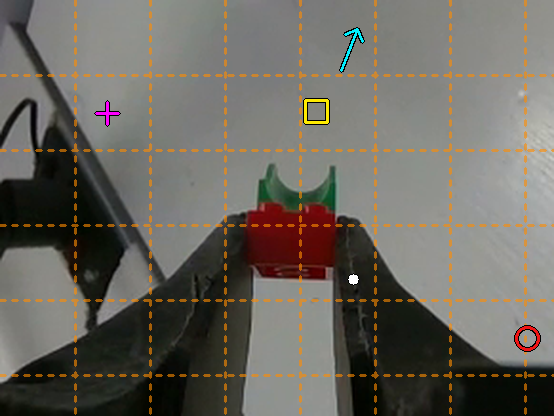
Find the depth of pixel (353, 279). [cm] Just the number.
10.9

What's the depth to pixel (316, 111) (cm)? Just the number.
43.7

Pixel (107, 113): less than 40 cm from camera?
no

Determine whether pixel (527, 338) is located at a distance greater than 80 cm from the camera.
no

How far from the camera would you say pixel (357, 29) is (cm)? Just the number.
40.8

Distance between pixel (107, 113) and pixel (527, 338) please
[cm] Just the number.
45.5

